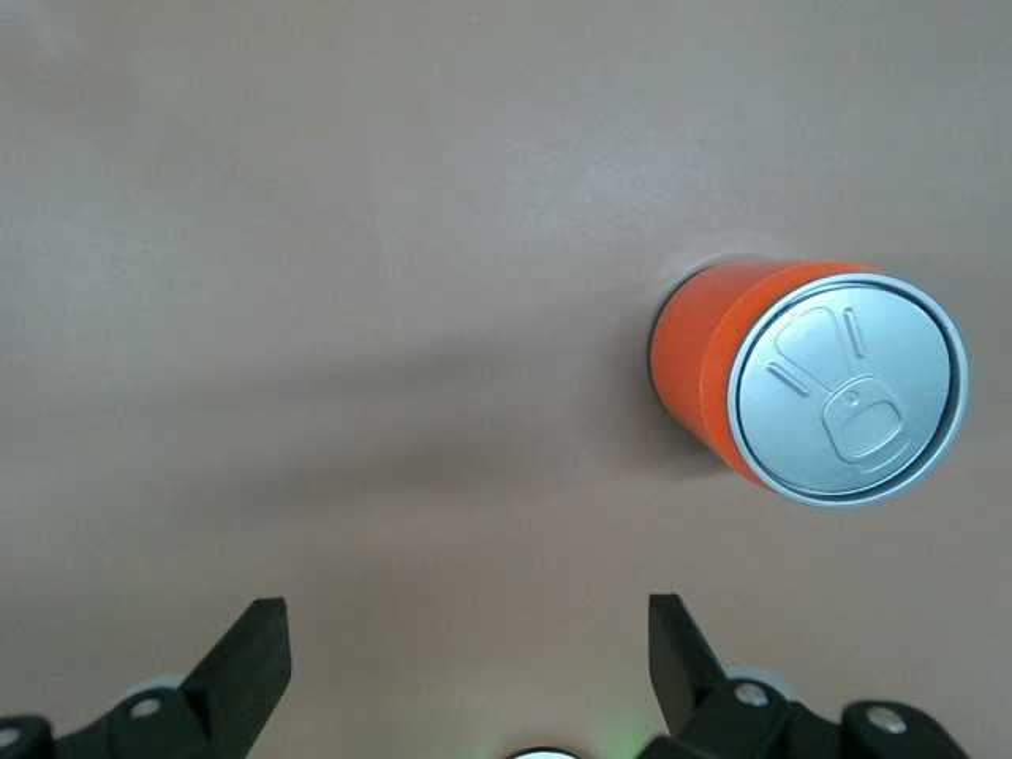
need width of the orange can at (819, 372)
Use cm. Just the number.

16

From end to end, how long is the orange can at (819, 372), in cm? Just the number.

25

